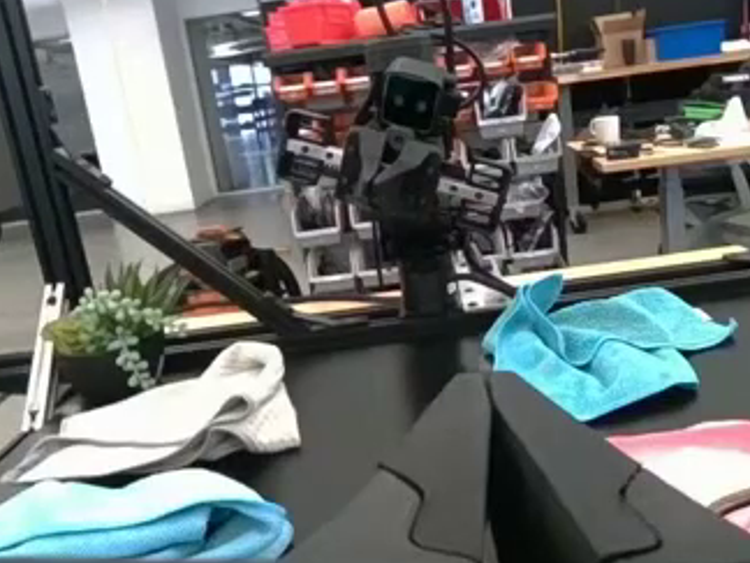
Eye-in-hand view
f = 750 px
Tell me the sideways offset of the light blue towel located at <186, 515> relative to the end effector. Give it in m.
0.132 m left.
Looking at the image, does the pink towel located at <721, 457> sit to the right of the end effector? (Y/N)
Y.
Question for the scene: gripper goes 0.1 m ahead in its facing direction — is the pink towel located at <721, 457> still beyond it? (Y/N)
Y.
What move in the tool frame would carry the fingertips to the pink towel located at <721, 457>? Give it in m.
0.162 m right, 0.183 m down, 0.256 m forward.
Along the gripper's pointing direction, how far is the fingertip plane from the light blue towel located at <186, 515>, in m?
0.239 m.
